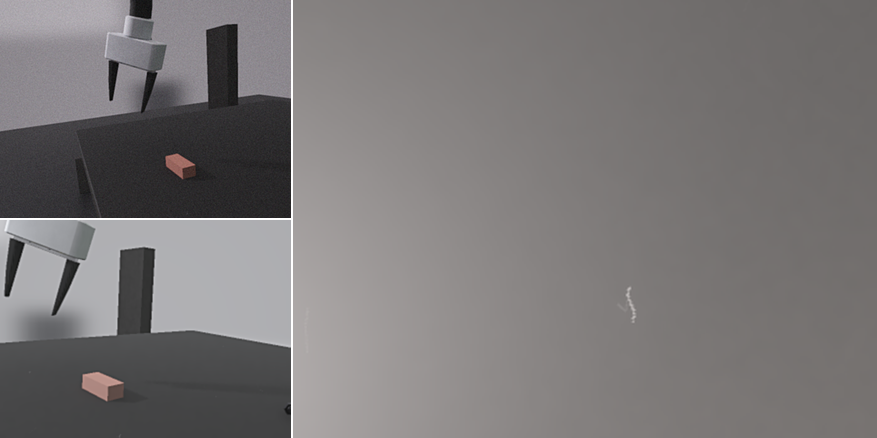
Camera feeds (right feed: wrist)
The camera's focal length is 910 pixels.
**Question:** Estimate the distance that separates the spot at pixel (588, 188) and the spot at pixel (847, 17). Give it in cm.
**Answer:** Around 7.7 centimetres, point to point.

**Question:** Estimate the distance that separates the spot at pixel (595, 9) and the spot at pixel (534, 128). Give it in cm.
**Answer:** Around 3.5 centimetres, point to point.

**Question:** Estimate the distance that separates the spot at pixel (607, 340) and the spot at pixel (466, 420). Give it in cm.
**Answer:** Around 4.8 centimetres, point to point.

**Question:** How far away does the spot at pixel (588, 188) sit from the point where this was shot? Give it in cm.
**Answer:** I'd estimate 24.4 centimetres.

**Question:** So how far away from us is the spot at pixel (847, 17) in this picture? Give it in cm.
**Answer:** Roughly 22.6 centimetres from the viewpoint.

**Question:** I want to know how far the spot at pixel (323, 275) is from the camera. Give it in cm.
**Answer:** 26.7 centimetres, roughly.

